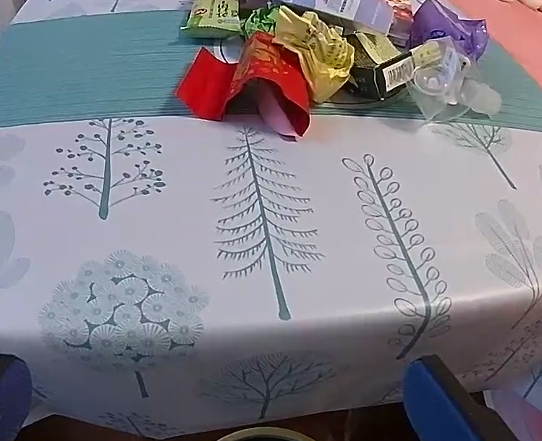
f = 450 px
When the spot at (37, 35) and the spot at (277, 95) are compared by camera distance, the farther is the spot at (37, 35).
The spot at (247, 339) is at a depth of 22 cm.
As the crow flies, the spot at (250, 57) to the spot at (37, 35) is 27 cm.
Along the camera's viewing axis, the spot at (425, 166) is 32 cm out.
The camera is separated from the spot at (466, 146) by 35 cm.
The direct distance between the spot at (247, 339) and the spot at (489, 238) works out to 18 cm.
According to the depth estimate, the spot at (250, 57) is 32 cm from the camera.
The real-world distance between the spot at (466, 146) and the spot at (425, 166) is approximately 6 cm.
